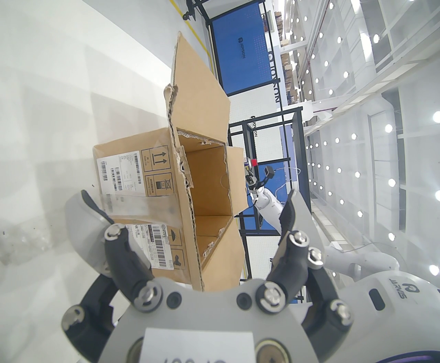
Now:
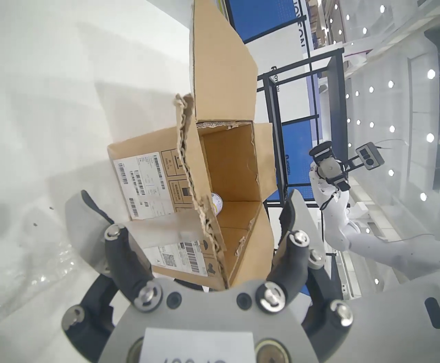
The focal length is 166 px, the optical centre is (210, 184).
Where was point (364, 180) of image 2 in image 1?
[336, 221]
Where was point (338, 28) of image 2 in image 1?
[309, 88]
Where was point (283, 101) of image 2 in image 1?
[260, 144]
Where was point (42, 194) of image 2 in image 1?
[87, 175]
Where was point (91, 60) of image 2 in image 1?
[127, 98]
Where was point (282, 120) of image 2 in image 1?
[258, 160]
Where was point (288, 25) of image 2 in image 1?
[265, 85]
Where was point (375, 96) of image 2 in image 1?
[341, 145]
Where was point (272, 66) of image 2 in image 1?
[251, 116]
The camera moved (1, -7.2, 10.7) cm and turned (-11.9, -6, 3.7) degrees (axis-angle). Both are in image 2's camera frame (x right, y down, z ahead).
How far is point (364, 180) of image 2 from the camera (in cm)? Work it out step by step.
Match in image 1: (336, 221)
Lens distortion: too large to triangulate
Depth by eye: about 488.8 cm
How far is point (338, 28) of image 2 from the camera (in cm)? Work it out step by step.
Match in image 1: (309, 88)
Lens distortion: too large to triangulate
Depth by eye: about 358.2 cm
